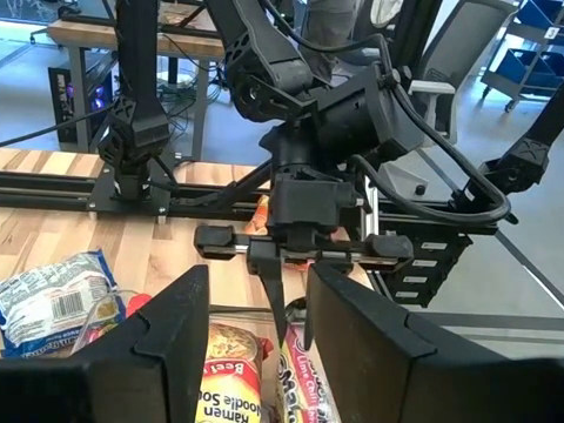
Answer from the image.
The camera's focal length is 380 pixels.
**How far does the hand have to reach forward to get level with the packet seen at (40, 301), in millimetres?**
248 mm

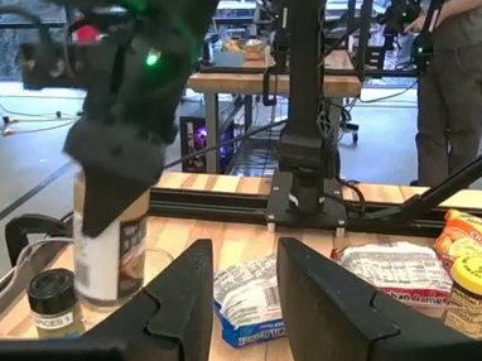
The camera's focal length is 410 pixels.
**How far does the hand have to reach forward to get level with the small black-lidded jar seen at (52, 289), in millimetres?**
219 mm

